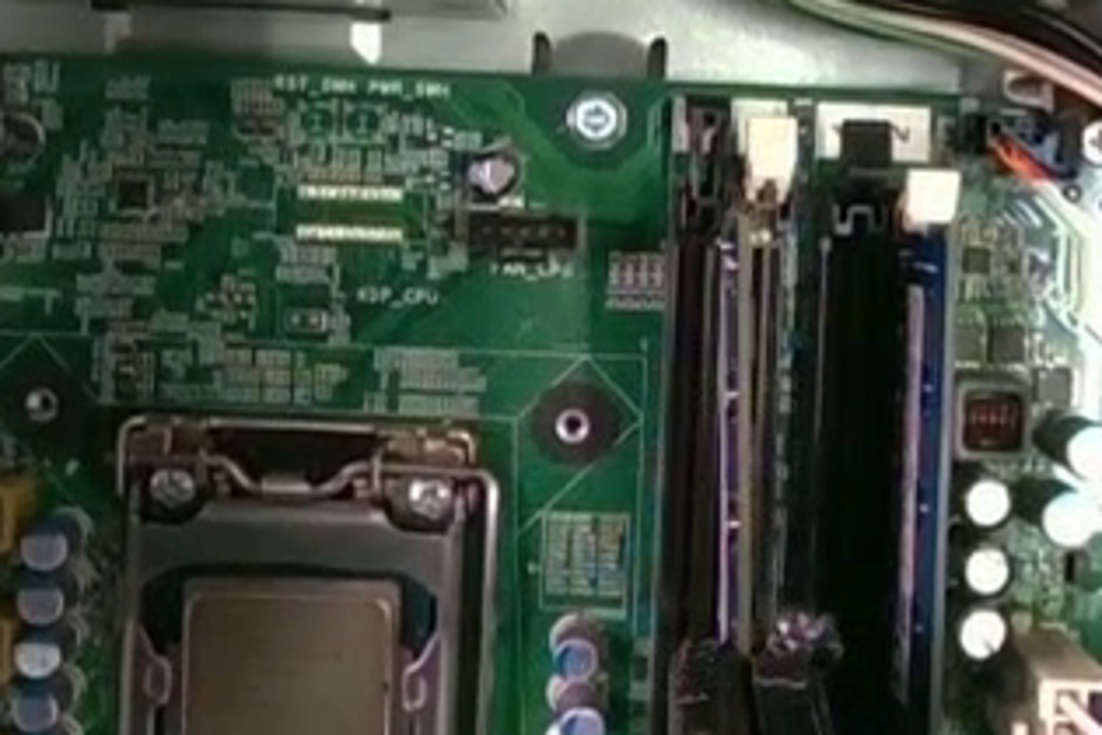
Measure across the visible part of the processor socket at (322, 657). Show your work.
Physical size ≈ 5.0 cm
Endpoints: (125, 655), (489, 659)
Apparent size = √((489 - 125)² + (659 - 655)²) = 364 px
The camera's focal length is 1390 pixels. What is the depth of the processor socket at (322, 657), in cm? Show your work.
Depth = focal length × physical size / apparent size = 1390 × 5.0 / 364 = 19.1 cm
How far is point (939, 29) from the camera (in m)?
0.20
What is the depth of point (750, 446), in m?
0.19
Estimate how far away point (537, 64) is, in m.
0.21
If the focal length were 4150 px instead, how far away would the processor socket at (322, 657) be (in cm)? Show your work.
Depth = focal length × physical size / apparent size = 4150 × 5.0 / 364 = 57.0 cm
